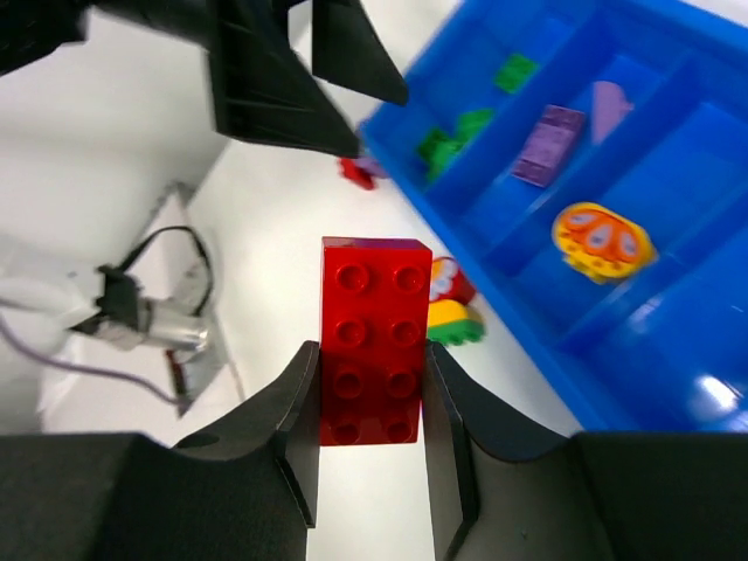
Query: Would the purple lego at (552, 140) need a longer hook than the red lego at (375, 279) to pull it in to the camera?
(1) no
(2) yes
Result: (2)
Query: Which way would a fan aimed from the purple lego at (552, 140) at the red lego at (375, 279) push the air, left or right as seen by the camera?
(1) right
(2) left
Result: (2)
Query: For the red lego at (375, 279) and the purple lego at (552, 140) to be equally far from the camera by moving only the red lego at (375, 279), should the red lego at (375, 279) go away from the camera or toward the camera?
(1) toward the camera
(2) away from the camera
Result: (2)
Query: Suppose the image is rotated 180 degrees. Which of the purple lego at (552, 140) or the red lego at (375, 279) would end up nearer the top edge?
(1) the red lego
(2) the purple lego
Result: (1)
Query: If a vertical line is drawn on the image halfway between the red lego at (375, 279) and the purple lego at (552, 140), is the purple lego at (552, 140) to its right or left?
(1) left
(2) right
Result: (2)
